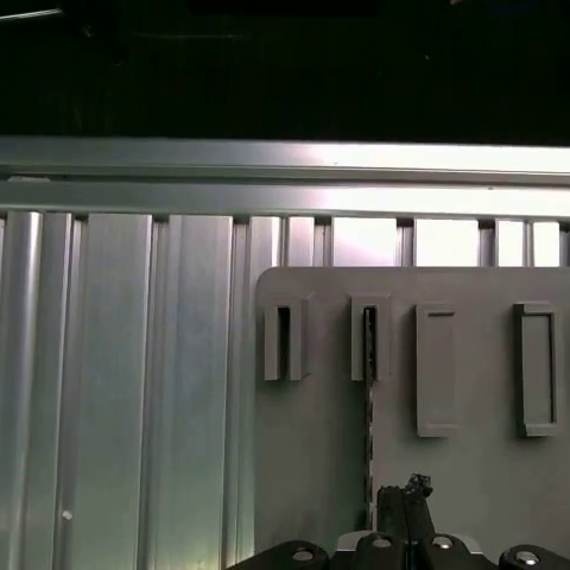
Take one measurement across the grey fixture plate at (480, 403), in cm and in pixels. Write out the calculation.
Real size ≈ 12.5 cm
Endpoints: (480, 268), (480, 543)
Size in pixels = 543 - 268 = 275 px
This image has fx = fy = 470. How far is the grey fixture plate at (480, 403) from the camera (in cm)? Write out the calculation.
Depth = focal length · real size / size in pixels = 470 · 12.5 / 275 = 21.4 cm
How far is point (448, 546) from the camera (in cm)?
11.5
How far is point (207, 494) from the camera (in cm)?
21.9
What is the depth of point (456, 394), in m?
0.214
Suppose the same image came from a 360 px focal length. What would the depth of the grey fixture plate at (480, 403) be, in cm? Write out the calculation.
Depth = focal length · real size / size in pixels = 360 · 12.5 / 275 = 16.4 cm
